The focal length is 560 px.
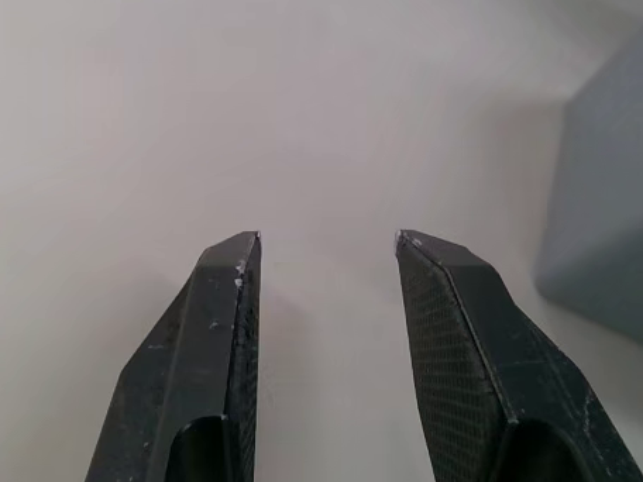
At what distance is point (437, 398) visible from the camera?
0.254 ft

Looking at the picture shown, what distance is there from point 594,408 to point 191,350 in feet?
0.15

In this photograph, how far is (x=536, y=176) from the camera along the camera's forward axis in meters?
0.15

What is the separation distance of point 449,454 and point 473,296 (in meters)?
0.02

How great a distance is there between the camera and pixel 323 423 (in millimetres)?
91

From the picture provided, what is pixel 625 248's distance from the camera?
0.11 m

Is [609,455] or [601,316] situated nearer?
[609,455]

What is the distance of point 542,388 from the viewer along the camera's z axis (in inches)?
2.48

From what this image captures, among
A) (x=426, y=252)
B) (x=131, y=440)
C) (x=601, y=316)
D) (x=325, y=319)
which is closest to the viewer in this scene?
(x=131, y=440)

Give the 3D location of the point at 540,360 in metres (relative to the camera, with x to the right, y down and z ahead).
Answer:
(0.025, 0.013, 0.066)

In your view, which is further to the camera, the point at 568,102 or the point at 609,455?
the point at 568,102

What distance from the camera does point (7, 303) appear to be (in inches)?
4.05

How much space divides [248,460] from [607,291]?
0.299 feet

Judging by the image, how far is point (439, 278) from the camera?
3.06 inches

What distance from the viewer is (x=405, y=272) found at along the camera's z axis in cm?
9.4

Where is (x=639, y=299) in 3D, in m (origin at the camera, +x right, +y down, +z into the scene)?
(0.067, 0.012, 0.123)

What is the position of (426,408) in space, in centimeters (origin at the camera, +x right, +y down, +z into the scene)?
(1.5, 2.4, 8.2)

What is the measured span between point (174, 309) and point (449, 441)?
3.9 cm

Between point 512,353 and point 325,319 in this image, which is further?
point 325,319

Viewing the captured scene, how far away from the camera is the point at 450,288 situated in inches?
2.97

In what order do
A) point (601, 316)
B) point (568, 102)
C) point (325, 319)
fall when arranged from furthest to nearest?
point (568, 102) → point (601, 316) → point (325, 319)
